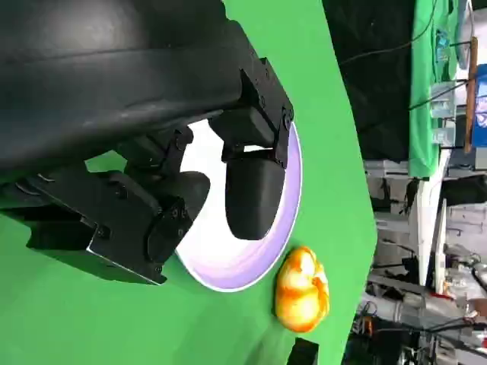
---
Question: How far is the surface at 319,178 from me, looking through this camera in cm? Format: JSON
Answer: {"answer_cm": 45.3}

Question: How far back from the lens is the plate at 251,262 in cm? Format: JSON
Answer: {"answer_cm": 30.8}

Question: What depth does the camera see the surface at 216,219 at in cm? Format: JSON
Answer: {"answer_cm": 27.4}

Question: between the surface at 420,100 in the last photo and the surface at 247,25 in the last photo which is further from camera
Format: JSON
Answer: {"answer": "surface at 420,100 in the last photo"}

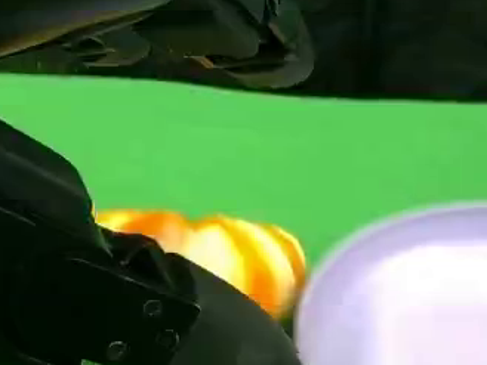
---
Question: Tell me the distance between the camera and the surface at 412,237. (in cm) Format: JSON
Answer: {"answer_cm": 27.0}

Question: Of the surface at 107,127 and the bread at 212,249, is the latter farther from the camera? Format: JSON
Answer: {"answer": false}

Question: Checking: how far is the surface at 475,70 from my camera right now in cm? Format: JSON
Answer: {"answer_cm": 78.0}

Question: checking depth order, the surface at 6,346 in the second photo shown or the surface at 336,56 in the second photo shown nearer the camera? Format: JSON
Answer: {"answer": "surface at 6,346 in the second photo shown"}

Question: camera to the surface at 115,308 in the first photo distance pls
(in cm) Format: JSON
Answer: {"answer_cm": 20.0}

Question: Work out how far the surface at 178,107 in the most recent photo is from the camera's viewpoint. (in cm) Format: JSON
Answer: {"answer_cm": 50.5}

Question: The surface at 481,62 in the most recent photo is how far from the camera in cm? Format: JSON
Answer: {"answer_cm": 77.4}

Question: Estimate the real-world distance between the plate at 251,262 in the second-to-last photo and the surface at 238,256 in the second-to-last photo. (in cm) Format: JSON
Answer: {"answer_cm": 1.7}

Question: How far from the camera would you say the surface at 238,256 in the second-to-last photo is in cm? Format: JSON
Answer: {"answer_cm": 30.0}

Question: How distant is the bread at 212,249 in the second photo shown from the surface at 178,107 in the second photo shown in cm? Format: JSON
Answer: {"answer_cm": 29.9}

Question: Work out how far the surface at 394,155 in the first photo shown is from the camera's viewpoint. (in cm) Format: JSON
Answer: {"answer_cm": 93.5}

